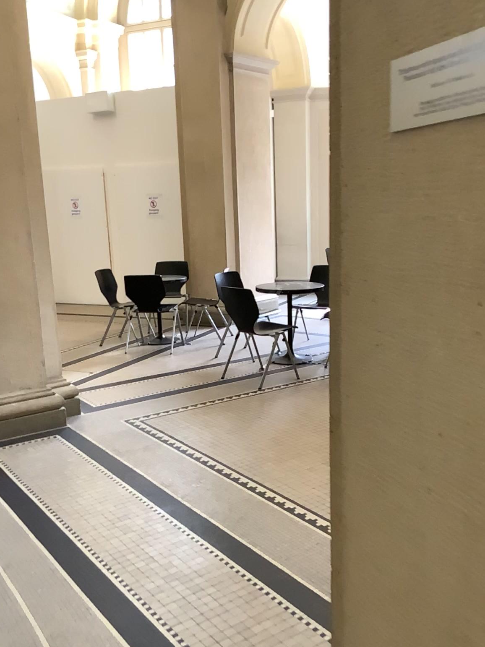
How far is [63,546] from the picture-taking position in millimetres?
2929

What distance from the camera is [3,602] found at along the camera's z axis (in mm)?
2521

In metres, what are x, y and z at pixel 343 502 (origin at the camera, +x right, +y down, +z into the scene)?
(0.17, 0.31, 1.13)

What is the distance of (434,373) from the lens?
0.82 m

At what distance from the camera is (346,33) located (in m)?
1.00

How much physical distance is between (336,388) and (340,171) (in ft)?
1.20

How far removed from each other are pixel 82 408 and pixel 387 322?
433 cm

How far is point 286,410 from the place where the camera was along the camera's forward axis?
15.4 ft

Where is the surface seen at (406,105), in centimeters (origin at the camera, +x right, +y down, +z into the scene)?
(20, -26, 82)

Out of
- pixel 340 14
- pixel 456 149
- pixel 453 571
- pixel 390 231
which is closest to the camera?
pixel 456 149

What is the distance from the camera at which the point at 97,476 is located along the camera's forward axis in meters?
3.72

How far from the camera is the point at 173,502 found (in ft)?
11.0

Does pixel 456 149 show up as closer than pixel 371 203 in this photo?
Yes

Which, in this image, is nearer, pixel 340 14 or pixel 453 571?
pixel 453 571

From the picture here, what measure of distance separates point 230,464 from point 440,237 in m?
3.21

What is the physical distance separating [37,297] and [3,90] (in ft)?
4.33

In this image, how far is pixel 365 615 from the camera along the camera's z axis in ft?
3.43

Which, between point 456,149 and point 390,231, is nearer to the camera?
point 456,149

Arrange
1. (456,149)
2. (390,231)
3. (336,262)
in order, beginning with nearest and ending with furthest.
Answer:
(456,149) → (390,231) → (336,262)

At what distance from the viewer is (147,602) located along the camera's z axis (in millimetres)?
2477

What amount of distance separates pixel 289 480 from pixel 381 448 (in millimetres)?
2707

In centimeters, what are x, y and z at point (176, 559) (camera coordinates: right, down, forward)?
(-28, 100, 280)

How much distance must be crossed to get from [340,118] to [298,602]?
192cm
